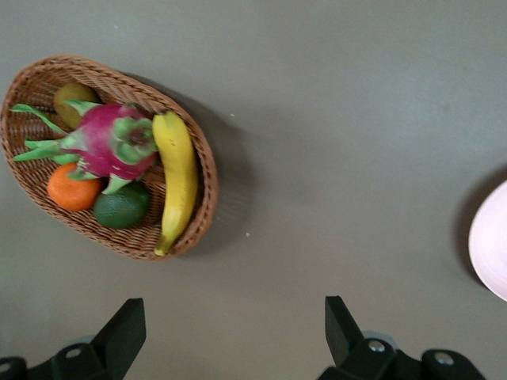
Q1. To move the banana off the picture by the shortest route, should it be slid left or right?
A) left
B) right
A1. A

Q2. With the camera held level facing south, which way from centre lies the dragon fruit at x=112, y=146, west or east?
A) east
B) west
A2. A

